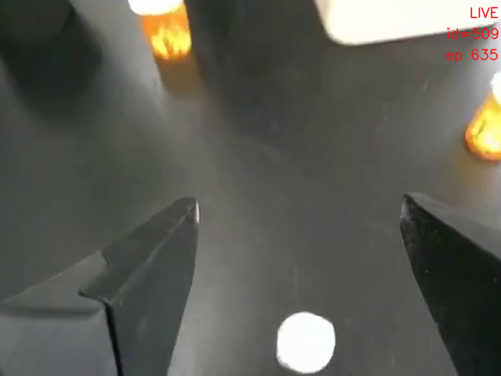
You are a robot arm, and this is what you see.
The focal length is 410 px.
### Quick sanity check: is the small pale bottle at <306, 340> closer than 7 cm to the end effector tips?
no

